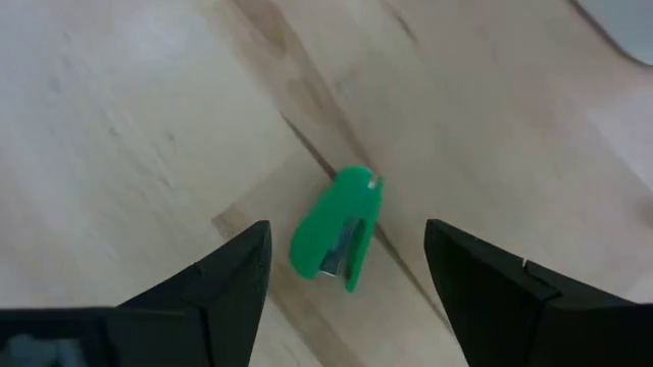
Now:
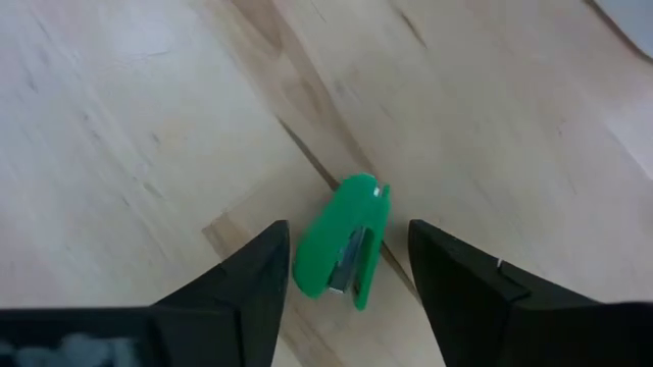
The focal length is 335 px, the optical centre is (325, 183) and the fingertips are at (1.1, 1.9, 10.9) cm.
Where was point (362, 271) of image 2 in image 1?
[353, 258]
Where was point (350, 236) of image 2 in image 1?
[343, 224]
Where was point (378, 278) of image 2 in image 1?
[370, 262]
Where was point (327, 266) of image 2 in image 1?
[320, 252]
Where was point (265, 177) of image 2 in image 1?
[269, 169]
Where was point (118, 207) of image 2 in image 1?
[135, 199]
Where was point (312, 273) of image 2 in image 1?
[307, 257]
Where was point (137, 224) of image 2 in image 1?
[152, 214]
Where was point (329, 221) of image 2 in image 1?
[326, 207]
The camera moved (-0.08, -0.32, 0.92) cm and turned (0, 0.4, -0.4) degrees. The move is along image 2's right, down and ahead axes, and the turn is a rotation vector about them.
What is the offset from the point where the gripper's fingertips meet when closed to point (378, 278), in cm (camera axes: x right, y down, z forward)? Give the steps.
Same point in image 1: (370, 262)
Lens distortion: small
With the camera's turn undone = (370, 262) rotated by (0, -0.4, 0.4) degrees = (367, 262)
Disparity in y = 262 - 278 = -16 px
Pixels from centre = 262 - 183 = 79 px
Depth = (focal length * move down - pixels from centre * move ahead) / disparity = (335 * (-0.32) - 79 * 0.92) / (-16) = (-107.2 - 72.68) / (-16) = -179.88 / (-16) = 11.2 cm
Right of the camera = (x - centre x) * depth / focal length = (378 - 325) * 11.2 / 335 = 1.8 cm
Down from the camera = (y - centre y) * depth / focal length = (278 - 183) * 11.2 / 335 = 3.2 cm
From the fingertips = (right, down, depth) - fingertips = (1.8, 3.2, 11.2) - (1.1, 1.9, 10.9) = (0.7, 1.3, 0.3) cm
Would the fingertips close on that exact spot? maybe
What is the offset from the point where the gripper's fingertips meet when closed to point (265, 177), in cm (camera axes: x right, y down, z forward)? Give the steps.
Same point in image 1: (269, 169)
Lens distortion: small
With the camera's turn undone = (269, 169) rotated by (0, -0.4, 0.4) degrees = (267, 169)
Disparity in y = 169 - 177 = -8 px, too small to triangulate
Depth ~ 11.1 cm
Right of the camera = (x - centre x) * depth / focal length = (265 - 325) * 11.1 / 335 = -2.0 cm
Down from the camera = (y - centre y) * depth / focal length = (177 - 183) * 11.1 / 335 = -0.2 cm
From the fingertips = (right, down, depth) - fingertips = (-2.0, -0.2, 11.1) - (1.1, 1.9, 10.9) = (-3.1, -2.1, 0.2) cm
Would the fingertips close on that exact spot? no
